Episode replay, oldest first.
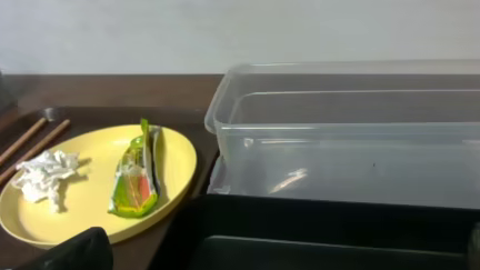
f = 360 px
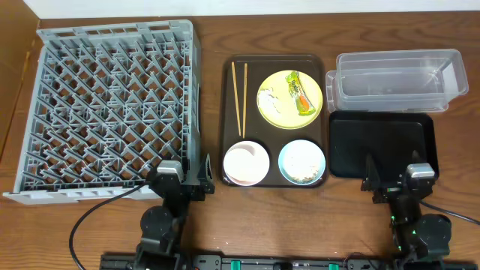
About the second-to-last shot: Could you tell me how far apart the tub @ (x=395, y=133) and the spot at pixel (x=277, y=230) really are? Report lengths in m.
About 0.143 m

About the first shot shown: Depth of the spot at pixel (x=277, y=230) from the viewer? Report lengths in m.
About 0.304 m

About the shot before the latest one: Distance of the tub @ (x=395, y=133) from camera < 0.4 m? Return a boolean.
True

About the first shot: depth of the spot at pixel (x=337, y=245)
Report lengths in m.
About 0.291 m

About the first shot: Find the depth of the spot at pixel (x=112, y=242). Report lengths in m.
About 0.317 m

